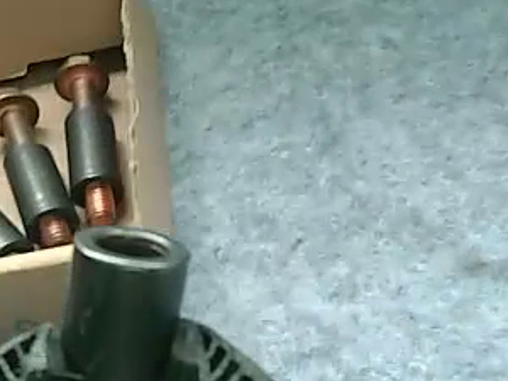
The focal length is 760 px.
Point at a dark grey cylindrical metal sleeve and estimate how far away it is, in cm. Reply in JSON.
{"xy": [129, 273], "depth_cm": 10.8}
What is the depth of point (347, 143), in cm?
25.6
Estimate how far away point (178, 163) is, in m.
0.27
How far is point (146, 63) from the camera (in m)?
0.26
